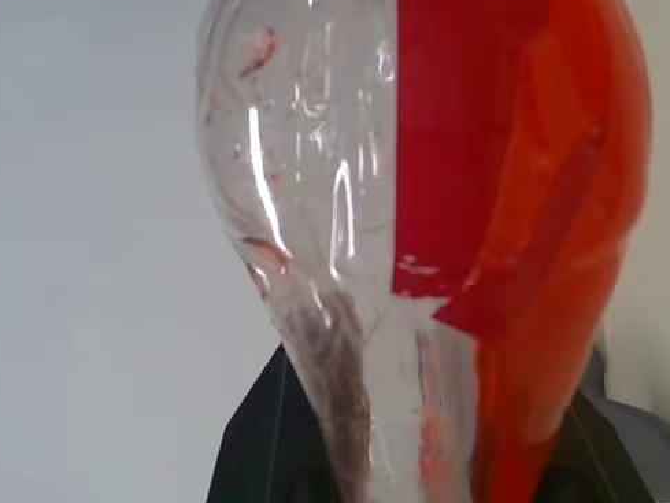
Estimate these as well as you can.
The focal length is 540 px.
1. Guess how far point <251, 425> is from the lens. (Unit: centimetres) Digits only.
6.6
2. From where this photo was taken, how far away is point <328, 480>? (Unit: centimetres) Digits only.
6.1
3. Give the depth of point <343, 502> relative to the camera. (Unit: centimetres) Digits only.
6.4
4. depth from camera for point <640, 494>
(Unit: centimetres) Digits only.
6.0
5. How far apart, point to point, are point <251, 425> and point <640, 494>? (Unit: centimetres) Digits only.
4.7
